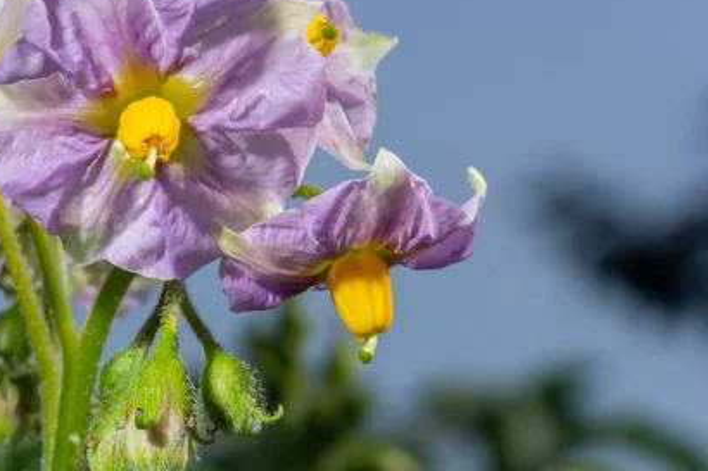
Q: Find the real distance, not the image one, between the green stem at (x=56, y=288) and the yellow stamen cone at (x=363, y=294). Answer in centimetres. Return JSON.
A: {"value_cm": 3.0}
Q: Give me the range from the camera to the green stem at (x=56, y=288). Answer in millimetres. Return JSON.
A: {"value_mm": 198}
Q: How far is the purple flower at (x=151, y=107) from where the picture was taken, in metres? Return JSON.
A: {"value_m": 0.184}
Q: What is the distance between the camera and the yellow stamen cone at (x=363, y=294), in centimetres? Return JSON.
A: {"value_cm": 18.5}
